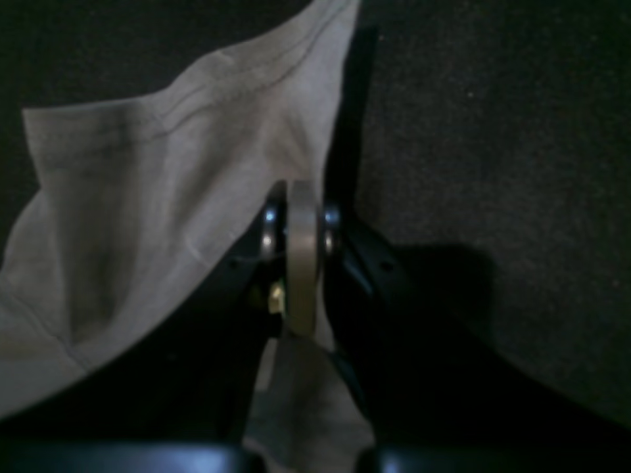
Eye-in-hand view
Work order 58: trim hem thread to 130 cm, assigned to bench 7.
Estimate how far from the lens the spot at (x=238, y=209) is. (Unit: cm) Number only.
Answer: 13.1
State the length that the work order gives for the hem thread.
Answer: The work order gives a hem thread length of 130 cm.
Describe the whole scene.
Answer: A dark gripper reaches in from the bottom of the view toward a piece of grey cloth with stitched edges. The cloth is loosely spread and wrinkled over a dark, textured surface. The lighting is dim, and shadows fall to the right of the cloth.
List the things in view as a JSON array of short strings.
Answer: ["grey fabric with stitched seams", "black gripper", "dark surface"]
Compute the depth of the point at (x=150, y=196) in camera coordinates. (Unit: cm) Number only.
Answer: 14.2
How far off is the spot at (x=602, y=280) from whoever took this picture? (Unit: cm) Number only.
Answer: 11.1
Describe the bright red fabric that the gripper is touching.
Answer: The fabric at the gripper is grey, not bright red.
